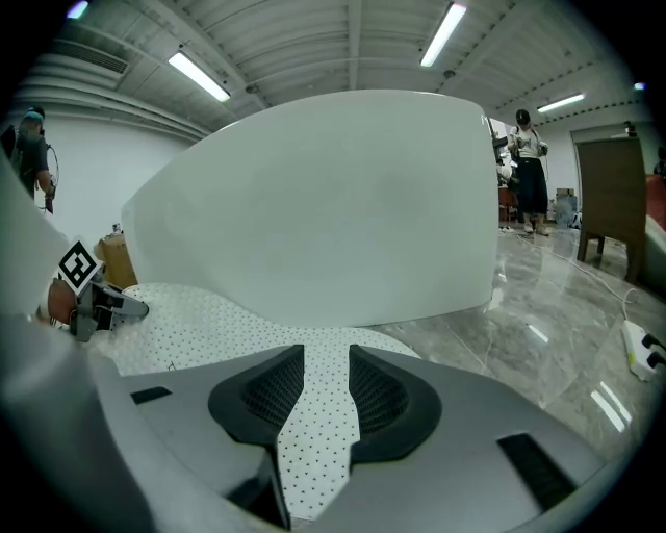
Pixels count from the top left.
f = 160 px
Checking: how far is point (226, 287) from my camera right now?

Approx. 37.7 centimetres

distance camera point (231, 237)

Approx. 33.4 centimetres

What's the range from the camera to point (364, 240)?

Approx. 31.9 centimetres

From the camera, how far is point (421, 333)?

Approx. 32.6 centimetres

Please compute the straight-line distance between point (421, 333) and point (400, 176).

Approx. 35.2 centimetres

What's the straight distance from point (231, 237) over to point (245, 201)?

Approx. 9.3 centimetres

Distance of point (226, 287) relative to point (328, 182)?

Approx. 36.6 centimetres

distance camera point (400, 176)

Approx. 27.5 centimetres

